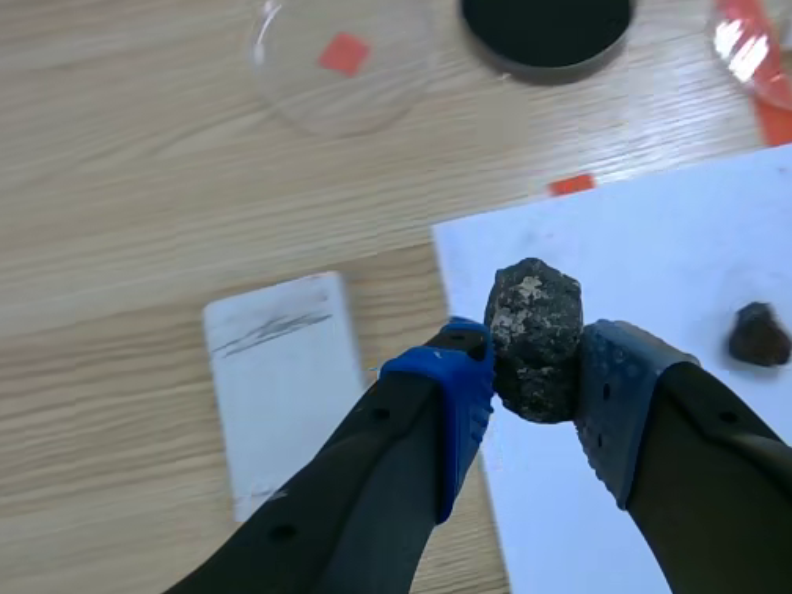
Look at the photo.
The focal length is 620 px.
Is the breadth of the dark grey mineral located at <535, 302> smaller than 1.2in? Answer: Yep.
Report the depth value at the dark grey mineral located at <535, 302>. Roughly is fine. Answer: About 5in.
